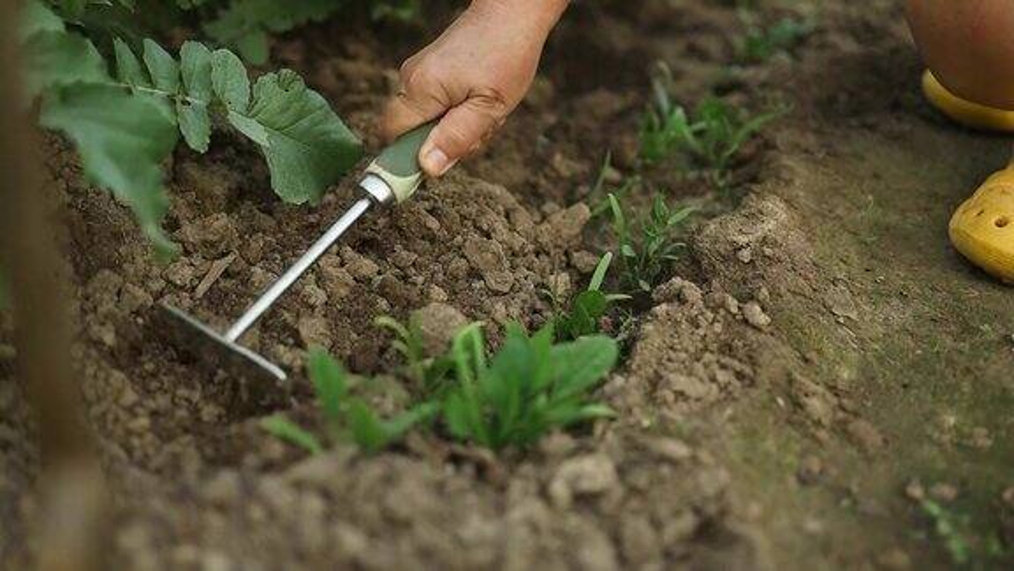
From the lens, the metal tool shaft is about 1.44m away.
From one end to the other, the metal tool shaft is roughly 0.15m.
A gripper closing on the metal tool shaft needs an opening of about 0.01m.
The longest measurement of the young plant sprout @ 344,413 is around 0.11m.
